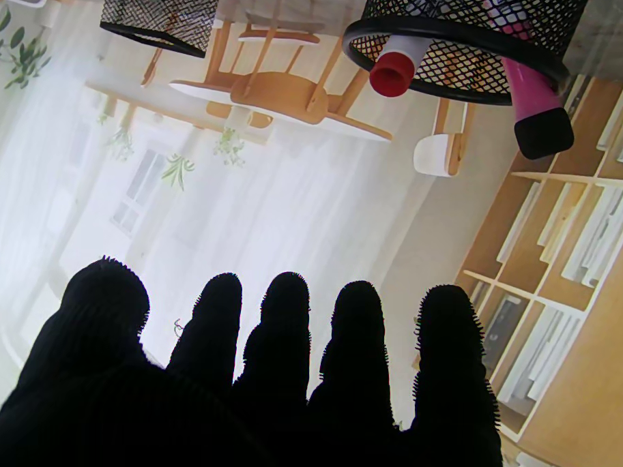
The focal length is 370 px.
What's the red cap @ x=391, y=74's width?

1.4 centimeters.

